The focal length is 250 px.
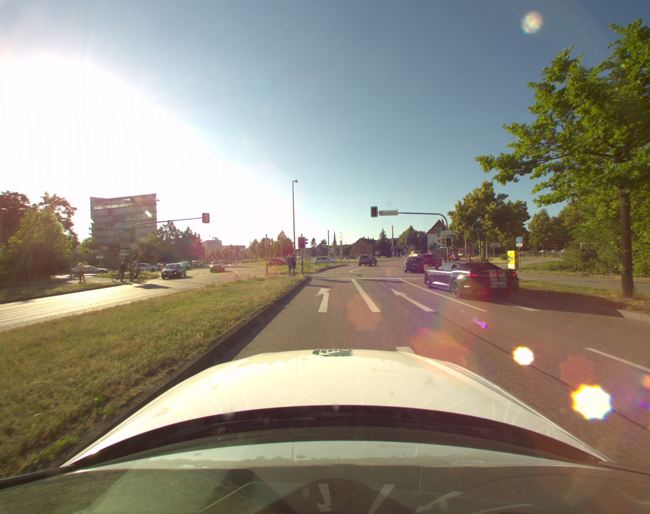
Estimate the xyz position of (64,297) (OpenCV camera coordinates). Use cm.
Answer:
(-1380, 213, 1335)

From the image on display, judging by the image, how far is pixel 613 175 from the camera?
642 cm

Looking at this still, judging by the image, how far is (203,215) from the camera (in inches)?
945

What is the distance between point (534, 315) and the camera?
609 centimetres

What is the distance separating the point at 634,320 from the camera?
5.53 metres

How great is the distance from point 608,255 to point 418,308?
1412 cm

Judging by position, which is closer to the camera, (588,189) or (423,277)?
(588,189)

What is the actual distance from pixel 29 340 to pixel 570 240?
993 inches

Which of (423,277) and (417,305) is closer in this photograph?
(417,305)

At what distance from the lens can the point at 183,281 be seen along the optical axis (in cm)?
2003

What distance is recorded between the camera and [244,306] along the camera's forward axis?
6.78 metres

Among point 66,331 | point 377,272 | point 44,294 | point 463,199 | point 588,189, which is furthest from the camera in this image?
point 463,199

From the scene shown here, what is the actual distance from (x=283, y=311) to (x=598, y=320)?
7608mm

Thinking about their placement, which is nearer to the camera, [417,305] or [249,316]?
[249,316]

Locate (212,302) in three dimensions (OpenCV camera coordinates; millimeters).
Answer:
(-3426, 1355, 7581)

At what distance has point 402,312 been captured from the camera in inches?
259

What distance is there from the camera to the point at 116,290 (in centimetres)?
1534

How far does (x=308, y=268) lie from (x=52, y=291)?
1774 centimetres

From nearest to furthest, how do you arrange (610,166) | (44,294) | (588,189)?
1. (610,166)
2. (588,189)
3. (44,294)

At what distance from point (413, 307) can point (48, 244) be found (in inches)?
1428

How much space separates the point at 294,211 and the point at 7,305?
1987 cm

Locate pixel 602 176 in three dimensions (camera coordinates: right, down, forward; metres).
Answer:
(7.58, -2.17, 6.56)

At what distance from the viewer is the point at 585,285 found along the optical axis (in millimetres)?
9877
